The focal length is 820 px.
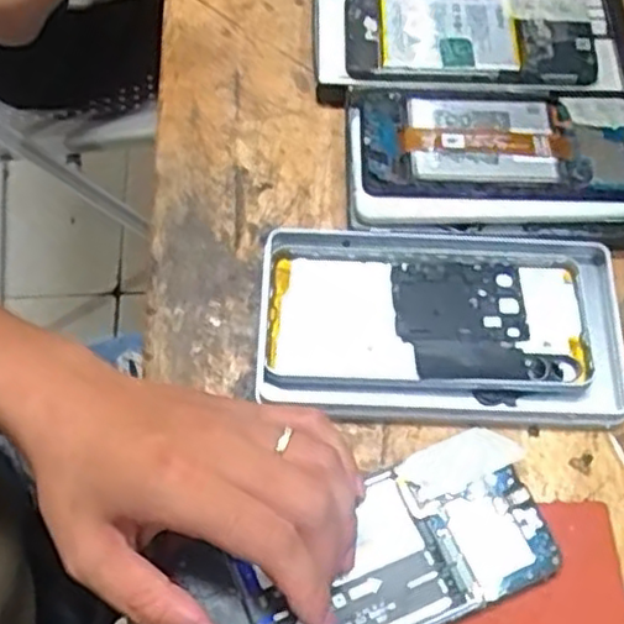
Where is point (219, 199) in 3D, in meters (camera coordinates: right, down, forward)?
(-0.051, -0.061, 0.455)

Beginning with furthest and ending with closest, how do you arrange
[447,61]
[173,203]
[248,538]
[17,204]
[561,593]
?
[17,204] → [447,61] → [173,203] → [561,593] → [248,538]

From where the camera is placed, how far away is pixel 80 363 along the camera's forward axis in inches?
14.53

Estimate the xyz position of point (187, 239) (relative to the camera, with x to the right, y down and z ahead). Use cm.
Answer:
(-6.7, -3.9, 44.3)

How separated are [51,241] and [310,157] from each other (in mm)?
897

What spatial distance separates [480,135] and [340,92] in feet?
0.28

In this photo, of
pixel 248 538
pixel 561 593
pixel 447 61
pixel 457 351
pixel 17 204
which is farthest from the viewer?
pixel 17 204

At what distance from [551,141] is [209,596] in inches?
11.83

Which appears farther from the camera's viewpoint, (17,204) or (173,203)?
(17,204)

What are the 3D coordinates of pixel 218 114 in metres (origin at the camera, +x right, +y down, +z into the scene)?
(-0.054, -0.113, 0.483)

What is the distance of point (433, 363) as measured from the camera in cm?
40.3

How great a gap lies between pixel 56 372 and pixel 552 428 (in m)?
0.23

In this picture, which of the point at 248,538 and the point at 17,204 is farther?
the point at 17,204

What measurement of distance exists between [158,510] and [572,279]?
0.25 meters

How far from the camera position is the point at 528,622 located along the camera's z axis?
347 mm

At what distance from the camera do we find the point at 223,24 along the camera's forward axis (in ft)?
1.69

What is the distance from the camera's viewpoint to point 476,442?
384 millimetres

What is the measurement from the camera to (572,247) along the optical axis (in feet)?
1.44

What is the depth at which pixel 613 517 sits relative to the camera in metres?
0.38

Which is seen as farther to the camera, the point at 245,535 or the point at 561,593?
the point at 561,593

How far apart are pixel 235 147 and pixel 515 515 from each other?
25.4 cm

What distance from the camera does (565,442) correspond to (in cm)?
39.4

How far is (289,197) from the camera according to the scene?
45.9 centimetres
